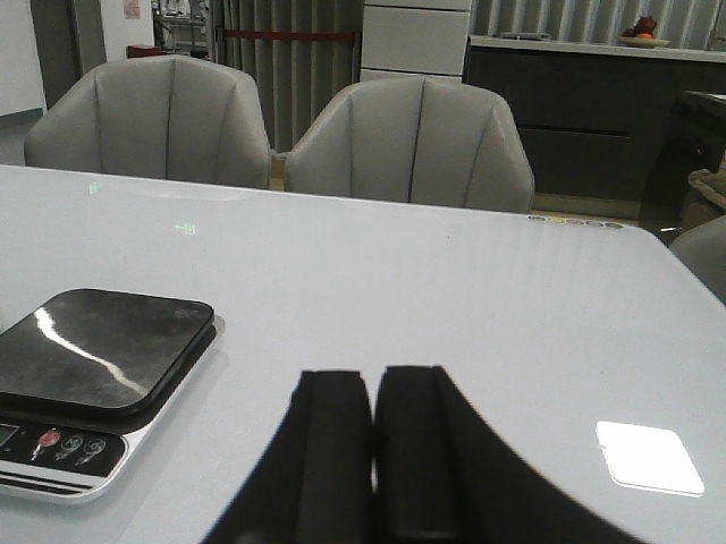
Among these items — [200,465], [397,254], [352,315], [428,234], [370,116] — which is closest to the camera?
[200,465]

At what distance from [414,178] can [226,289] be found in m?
0.665

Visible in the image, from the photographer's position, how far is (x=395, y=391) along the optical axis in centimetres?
12.7

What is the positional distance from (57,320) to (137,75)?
2.919ft

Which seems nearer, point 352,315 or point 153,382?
point 153,382

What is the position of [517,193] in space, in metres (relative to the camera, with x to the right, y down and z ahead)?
(0.284, -0.118, 1.007)

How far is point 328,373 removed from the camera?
13.5cm

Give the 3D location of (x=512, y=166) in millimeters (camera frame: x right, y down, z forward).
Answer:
(277, -169, 1018)

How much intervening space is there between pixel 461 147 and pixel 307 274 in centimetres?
59.9

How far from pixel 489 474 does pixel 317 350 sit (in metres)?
0.394

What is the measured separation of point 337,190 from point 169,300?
699 millimetres

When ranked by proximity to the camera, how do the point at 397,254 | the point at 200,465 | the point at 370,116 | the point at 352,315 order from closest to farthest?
the point at 200,465
the point at 352,315
the point at 397,254
the point at 370,116

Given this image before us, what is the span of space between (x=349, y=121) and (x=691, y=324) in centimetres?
75.7

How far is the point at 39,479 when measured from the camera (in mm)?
307

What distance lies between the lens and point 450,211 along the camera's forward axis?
0.849 m

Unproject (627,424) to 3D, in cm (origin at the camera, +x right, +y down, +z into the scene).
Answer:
(19.7, 12.2, 41.5)

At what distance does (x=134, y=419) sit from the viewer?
349 millimetres

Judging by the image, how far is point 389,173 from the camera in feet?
3.797

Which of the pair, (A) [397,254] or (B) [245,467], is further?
(A) [397,254]

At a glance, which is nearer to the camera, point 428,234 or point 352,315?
point 352,315

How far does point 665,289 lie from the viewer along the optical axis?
2.085ft

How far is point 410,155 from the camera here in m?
1.156

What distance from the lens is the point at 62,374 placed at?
370 millimetres
